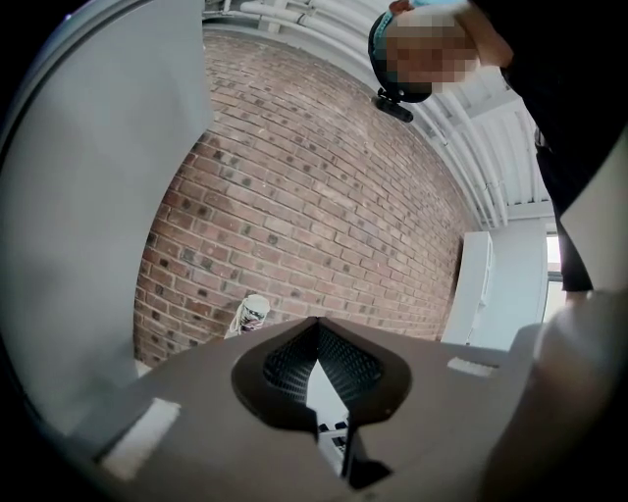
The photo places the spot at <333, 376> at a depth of 8.4 cm.
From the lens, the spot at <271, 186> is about 54.2 cm away.
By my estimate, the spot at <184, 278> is 43.4 cm from the camera.
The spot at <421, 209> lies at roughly 89.1 cm from the camera.
